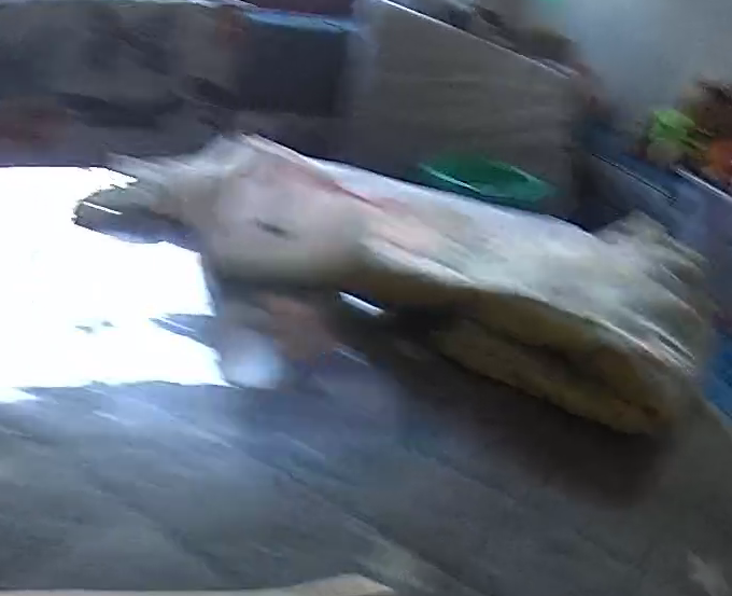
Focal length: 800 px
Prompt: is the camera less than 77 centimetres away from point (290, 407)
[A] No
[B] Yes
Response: [B]

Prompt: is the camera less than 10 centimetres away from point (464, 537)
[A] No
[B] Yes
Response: [A]

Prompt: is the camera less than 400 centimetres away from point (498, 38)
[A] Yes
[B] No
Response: [A]

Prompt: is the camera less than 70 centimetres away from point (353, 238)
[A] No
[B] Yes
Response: [B]

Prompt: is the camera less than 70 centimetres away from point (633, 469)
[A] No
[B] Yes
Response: [B]

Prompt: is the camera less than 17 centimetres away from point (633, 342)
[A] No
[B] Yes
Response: [A]

